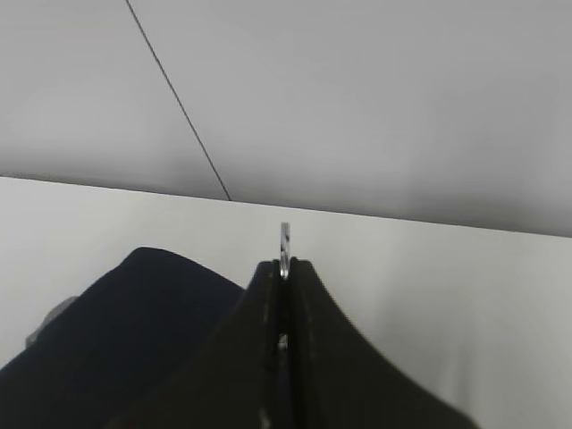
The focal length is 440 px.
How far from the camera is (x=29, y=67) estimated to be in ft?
1.529

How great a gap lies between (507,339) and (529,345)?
0.045 feet

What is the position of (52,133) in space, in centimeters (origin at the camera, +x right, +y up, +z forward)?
(-29.9, 8.2, 56.1)

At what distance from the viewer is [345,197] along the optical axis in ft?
1.515

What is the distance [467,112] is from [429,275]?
13.0cm

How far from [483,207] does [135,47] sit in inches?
13.59

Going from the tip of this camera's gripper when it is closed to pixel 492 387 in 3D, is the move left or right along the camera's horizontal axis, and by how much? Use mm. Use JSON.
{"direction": "right", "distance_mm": 136}

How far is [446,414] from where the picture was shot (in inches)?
2.27

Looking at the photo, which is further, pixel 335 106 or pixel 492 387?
pixel 335 106

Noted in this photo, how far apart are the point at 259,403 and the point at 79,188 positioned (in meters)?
0.552

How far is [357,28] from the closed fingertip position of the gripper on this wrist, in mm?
239

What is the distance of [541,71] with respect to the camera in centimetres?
28.9

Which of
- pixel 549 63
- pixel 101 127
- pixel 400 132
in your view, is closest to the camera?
pixel 549 63

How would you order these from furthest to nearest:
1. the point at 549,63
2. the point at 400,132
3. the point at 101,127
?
the point at 101,127 → the point at 400,132 → the point at 549,63

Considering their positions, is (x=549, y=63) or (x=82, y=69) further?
(x=82, y=69)

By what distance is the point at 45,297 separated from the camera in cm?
45.3

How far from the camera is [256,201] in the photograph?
20.78 inches

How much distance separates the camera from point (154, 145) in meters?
0.507

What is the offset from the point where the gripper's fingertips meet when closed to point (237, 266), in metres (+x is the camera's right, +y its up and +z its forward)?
(-0.046, -0.039, 0.288)

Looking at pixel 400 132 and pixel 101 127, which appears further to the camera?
pixel 101 127

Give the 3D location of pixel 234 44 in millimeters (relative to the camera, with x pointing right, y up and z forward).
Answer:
(-43, 123, 352)

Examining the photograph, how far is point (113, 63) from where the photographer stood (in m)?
0.418

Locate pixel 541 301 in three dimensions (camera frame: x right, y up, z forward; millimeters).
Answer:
(181, -74, 317)

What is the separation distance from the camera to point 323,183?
0.457 meters

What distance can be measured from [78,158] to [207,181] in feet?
0.645

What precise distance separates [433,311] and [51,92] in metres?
0.452

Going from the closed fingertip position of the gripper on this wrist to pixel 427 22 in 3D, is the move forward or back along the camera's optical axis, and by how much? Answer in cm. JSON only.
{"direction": "forward", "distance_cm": 16.5}
